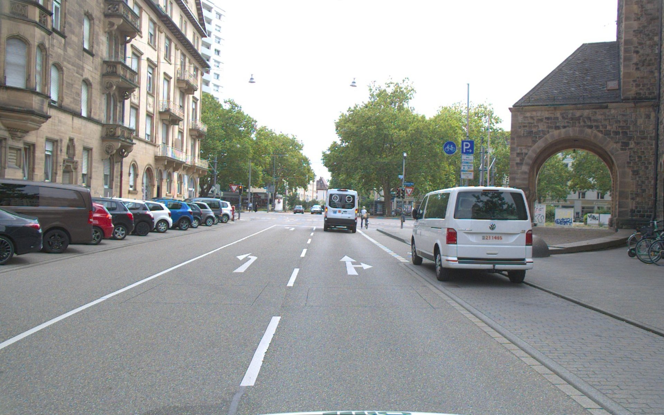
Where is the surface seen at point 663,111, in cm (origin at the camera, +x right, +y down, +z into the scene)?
(1547, -418, 2653)

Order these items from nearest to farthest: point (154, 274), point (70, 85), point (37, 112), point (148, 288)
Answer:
point (148, 288)
point (154, 274)
point (37, 112)
point (70, 85)

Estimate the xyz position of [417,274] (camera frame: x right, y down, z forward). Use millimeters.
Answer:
(1867, 1575, 13041)

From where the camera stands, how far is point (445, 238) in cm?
1164

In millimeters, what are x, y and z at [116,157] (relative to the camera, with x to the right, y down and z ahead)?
(-14352, -2907, 36302)

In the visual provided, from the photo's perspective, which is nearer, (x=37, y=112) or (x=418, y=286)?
(x=418, y=286)

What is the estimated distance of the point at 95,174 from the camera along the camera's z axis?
33.1m

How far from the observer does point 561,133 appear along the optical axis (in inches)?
1170

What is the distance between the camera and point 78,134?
101 ft

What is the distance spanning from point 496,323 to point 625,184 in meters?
24.5

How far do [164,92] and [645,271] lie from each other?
137ft

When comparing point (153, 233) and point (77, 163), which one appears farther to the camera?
point (77, 163)

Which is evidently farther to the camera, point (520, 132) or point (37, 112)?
point (520, 132)

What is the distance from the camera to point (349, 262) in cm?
1547

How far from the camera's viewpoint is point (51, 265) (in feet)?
44.8

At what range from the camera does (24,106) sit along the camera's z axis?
23732mm

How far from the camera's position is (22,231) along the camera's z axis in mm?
12952

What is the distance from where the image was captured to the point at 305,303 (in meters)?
8.95

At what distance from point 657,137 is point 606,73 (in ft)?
15.2

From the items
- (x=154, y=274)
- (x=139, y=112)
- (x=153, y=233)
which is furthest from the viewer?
(x=139, y=112)

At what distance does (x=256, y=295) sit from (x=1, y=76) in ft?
64.1

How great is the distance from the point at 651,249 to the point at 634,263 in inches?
28.6

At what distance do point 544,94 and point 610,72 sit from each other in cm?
365
